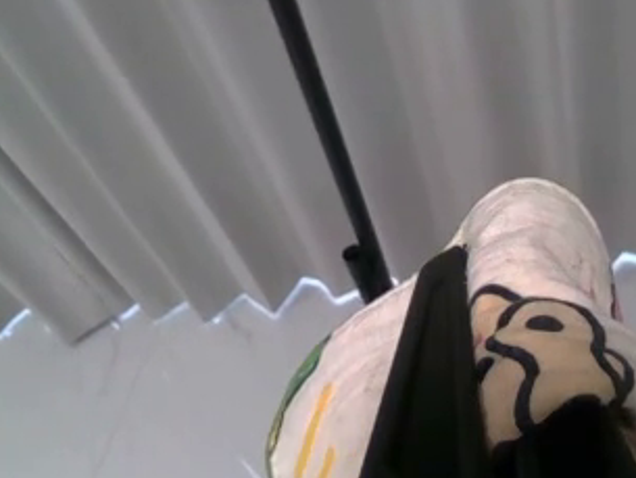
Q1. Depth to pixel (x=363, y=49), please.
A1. Depth: 1.25 meters.

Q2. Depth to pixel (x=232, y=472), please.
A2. Depth: 1.51 meters.

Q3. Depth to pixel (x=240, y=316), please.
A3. Depth: 1.81 meters.

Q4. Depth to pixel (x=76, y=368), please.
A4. Depth: 1.88 meters.

